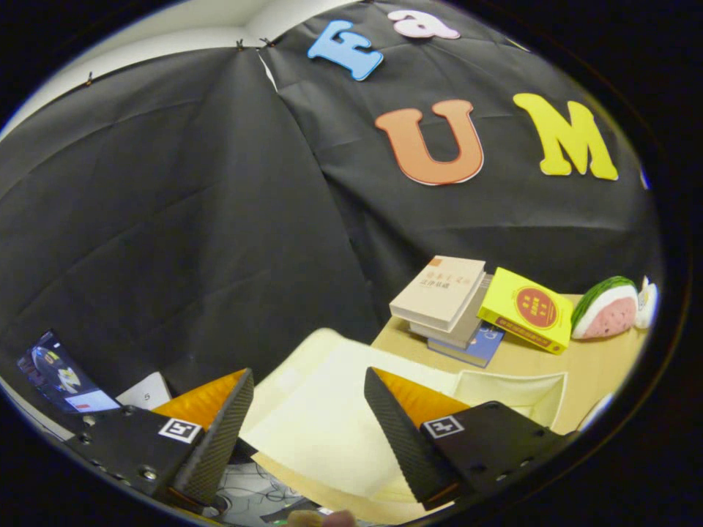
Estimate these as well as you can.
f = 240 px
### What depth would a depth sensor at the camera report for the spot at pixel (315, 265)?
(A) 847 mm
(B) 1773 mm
A

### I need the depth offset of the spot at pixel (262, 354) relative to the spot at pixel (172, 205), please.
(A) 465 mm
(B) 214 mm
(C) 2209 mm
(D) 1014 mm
B

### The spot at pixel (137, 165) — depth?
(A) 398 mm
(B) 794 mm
A

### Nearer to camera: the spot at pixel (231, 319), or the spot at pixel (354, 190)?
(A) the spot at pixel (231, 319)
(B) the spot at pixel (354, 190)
A

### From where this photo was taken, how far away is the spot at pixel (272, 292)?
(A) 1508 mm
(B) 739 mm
B

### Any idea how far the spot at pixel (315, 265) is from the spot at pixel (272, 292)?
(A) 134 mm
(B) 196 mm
B

